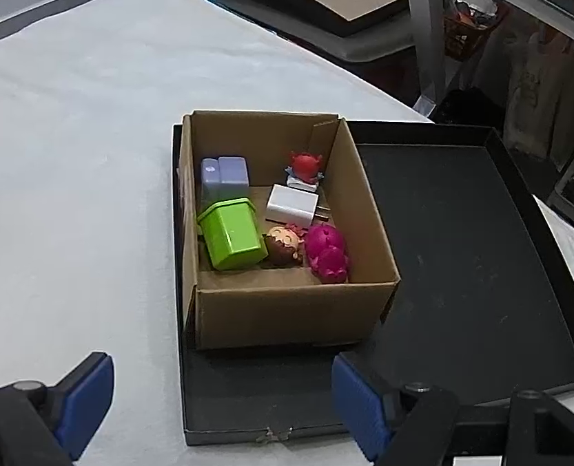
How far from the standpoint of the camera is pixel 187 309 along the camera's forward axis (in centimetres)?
36.7

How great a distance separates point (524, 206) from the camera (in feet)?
1.799

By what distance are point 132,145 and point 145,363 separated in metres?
0.264

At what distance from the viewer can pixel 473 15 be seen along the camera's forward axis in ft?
2.831

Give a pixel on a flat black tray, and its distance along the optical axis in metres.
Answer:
(457, 249), 0.509 metres

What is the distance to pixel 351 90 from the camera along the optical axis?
2.166 feet

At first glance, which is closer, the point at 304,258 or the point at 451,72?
the point at 304,258

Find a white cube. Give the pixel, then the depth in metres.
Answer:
(291, 205), 0.472 metres

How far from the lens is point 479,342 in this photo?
442 millimetres

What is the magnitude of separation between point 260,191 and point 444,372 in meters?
0.246

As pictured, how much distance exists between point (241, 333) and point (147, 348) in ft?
0.273

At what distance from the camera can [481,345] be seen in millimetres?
441

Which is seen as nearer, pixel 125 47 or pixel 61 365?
pixel 61 365

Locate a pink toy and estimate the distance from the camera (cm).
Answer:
[326, 250], 43.3 cm

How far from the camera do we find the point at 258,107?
617mm

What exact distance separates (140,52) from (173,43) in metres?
0.053

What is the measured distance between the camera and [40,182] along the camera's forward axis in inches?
19.42

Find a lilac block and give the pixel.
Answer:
(222, 176)

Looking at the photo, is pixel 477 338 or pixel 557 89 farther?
pixel 557 89

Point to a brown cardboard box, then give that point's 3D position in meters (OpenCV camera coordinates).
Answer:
[284, 307], at (-0.001, 0.051, 0.352)

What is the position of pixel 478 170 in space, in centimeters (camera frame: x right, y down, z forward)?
(23.5, -7.6, 59.2)

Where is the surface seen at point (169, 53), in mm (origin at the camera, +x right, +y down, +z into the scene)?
(-160, -254, 676)

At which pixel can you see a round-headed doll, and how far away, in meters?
(284,245), 0.442 meters
